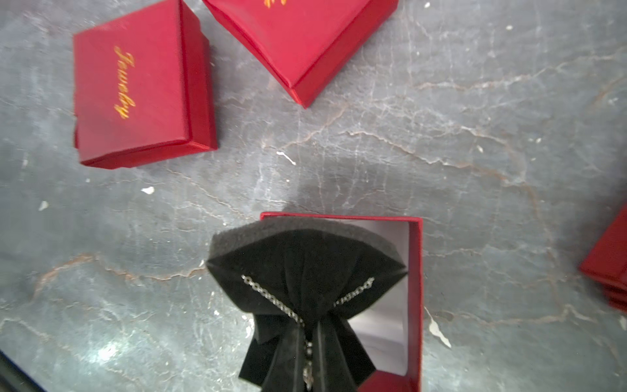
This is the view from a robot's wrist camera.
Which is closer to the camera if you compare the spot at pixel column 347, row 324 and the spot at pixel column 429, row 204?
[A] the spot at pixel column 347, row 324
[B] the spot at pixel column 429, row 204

[A]

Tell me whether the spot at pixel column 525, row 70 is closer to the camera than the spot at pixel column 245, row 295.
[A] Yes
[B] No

[B]

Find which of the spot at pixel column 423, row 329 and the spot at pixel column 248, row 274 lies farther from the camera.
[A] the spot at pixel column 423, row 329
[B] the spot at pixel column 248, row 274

[A]

